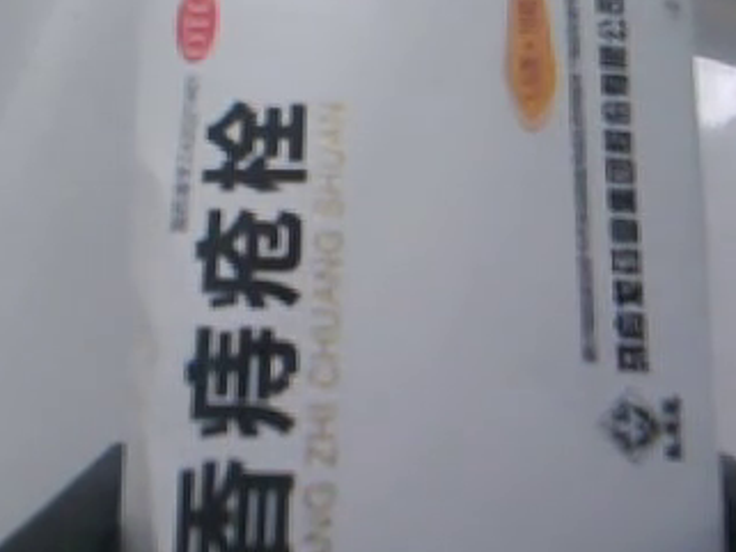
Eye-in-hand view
(1) Estimate, in the real 3D scene, the distance from the point at x=221, y=324 to the point at x=157, y=21.
(a) 0.054 metres
(b) 0.180 metres
(c) 0.099 metres
(d) 0.030 metres
Solution: (d) 0.030 metres
(2) Depth reading at the point at x=118, y=358?
(a) 0.090 metres
(b) 0.041 metres
(c) 0.196 metres
(d) 0.429 metres
Solution: (c) 0.196 metres
(3) Can you tell how far the point at x=627, y=156 is from the camera?
(a) 0.158 metres
(b) 0.101 metres
Solution: (b) 0.101 metres
(4) Could you estimate how far the point at x=526, y=511 is from the camera?
(a) 0.094 metres
(b) 0.035 metres
(c) 0.153 metres
(d) 0.057 metres
Solution: (a) 0.094 metres
(5) Tell me if the point at x=287, y=56 is nearer to the camera than 0.21 metres.
(a) Yes
(b) No
Solution: (a) Yes
(6) If I'm looking through this camera, how far away is the point at x=592, y=195?
(a) 0.037 metres
(b) 0.100 metres
(c) 0.061 metres
(d) 0.023 metres
Solution: (b) 0.100 metres
(7) Calculate the distance from the point at x=592, y=195 to the point at x=118, y=358.
(a) 0.238 metres
(b) 0.487 metres
(c) 0.117 metres
(d) 0.057 metres
Solution: (c) 0.117 metres
(8) What depth does the camera see the point at x=157, y=21 at?
(a) 0.185 metres
(b) 0.324 metres
(c) 0.105 metres
(d) 0.060 metres
Solution: (c) 0.105 metres
